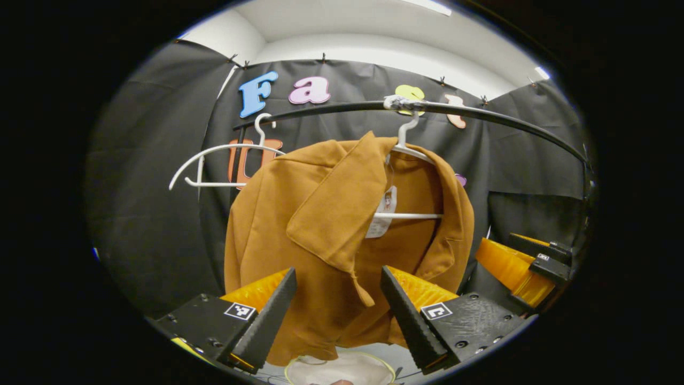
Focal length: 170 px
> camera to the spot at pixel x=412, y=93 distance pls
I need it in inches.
29.3 in
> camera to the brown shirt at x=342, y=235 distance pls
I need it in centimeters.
14.6 cm
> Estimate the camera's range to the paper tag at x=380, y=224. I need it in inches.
9.1 in
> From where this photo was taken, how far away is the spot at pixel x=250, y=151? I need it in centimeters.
77.9 cm
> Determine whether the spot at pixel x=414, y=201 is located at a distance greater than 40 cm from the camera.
nope
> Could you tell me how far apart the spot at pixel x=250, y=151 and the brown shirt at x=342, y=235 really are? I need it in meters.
0.846 m
